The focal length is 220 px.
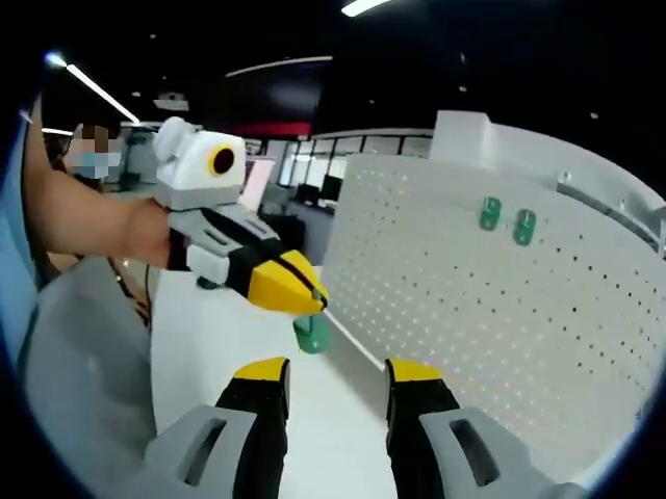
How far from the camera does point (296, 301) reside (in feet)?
0.44

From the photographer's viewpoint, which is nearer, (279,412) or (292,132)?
(279,412)

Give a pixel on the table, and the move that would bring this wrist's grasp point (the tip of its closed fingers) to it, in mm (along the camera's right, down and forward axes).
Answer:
(224, 364), offset (-191, 115, 161)

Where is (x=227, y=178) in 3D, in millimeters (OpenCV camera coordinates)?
(-93, -68, 162)

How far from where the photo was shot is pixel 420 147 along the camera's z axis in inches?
129.85

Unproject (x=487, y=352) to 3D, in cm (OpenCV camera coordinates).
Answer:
(19.9, 12.6, 22.1)

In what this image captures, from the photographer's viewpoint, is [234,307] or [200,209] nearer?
[200,209]

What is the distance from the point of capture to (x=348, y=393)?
0.30 meters

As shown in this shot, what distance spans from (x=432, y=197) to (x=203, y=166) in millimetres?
293

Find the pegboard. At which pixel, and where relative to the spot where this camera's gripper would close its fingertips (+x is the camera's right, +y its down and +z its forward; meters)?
(500, 333), offset (0.196, 0.041, 0.084)

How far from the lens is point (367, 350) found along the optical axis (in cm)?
40.2

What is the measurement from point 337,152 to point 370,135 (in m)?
0.94

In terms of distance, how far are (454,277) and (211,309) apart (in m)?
0.46

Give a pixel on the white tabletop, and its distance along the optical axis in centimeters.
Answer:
(208, 343), 31.7 centimeters

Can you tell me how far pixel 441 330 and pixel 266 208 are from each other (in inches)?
162.52

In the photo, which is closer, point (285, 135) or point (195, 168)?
point (195, 168)

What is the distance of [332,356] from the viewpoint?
15.10 inches

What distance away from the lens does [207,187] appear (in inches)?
5.85

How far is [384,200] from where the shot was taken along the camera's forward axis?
0.37 metres

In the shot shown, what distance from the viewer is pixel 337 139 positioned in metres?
4.62
